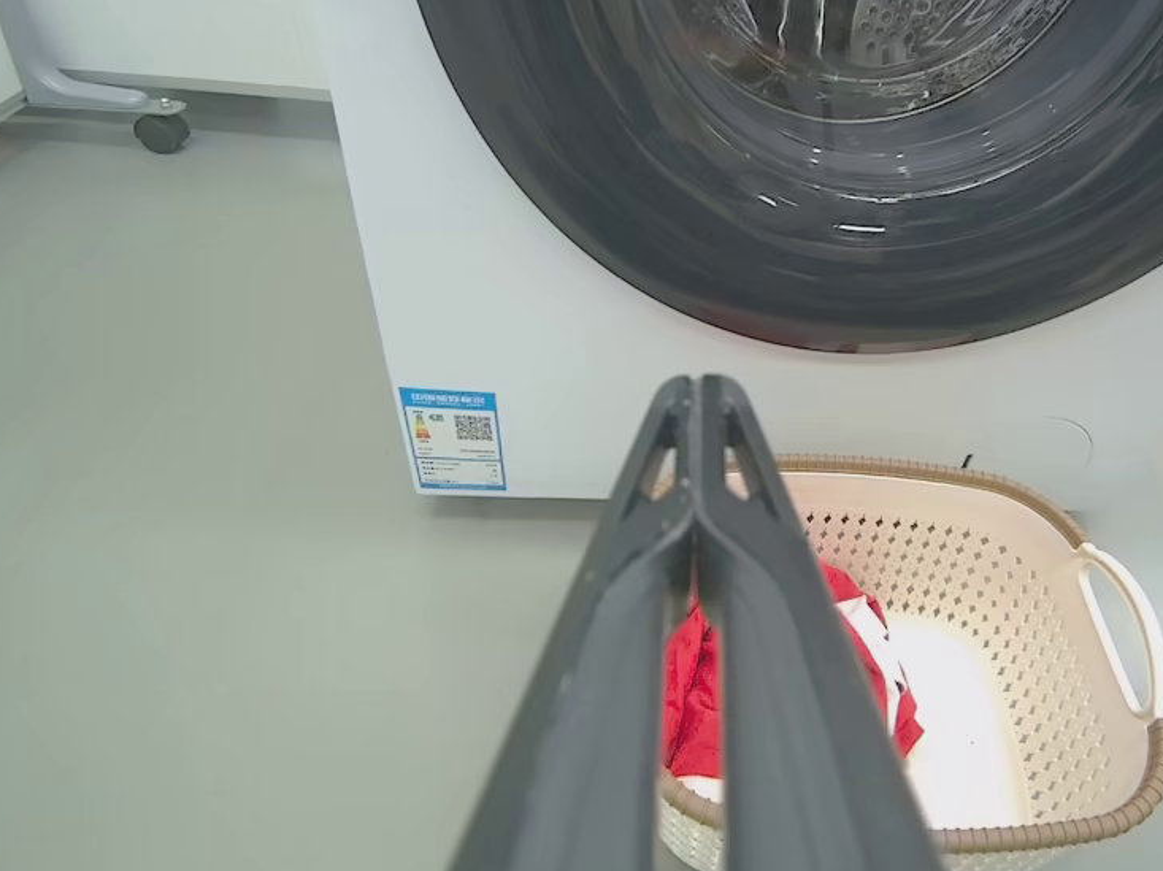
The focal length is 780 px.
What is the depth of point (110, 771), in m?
0.465
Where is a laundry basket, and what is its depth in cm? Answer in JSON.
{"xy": [1005, 597], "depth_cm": 54.7}
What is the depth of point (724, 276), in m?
0.462
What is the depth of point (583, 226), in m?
0.440
